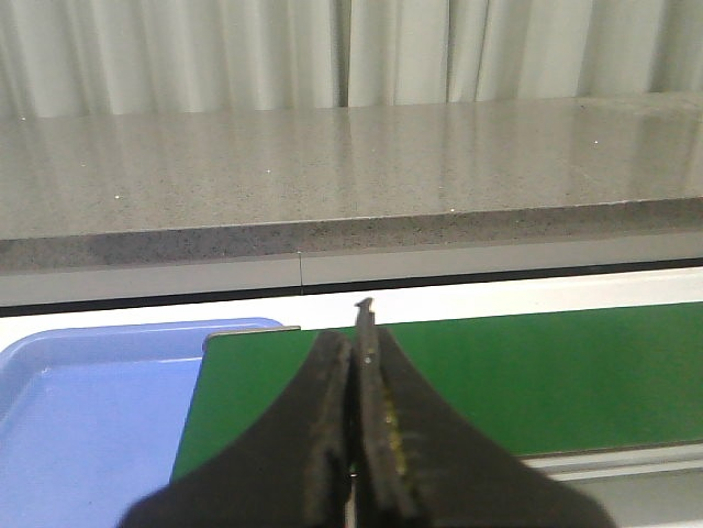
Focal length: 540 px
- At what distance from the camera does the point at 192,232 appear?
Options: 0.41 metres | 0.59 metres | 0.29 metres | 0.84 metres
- 0.59 metres
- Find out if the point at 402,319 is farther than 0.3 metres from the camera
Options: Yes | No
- Yes
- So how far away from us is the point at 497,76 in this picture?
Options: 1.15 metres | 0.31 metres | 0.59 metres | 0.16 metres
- 1.15 metres
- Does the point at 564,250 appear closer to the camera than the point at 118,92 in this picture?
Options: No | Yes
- Yes
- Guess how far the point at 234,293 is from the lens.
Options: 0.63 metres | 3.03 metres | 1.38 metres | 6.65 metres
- 0.63 metres
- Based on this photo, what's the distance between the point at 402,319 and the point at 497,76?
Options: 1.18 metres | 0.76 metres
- 0.76 metres
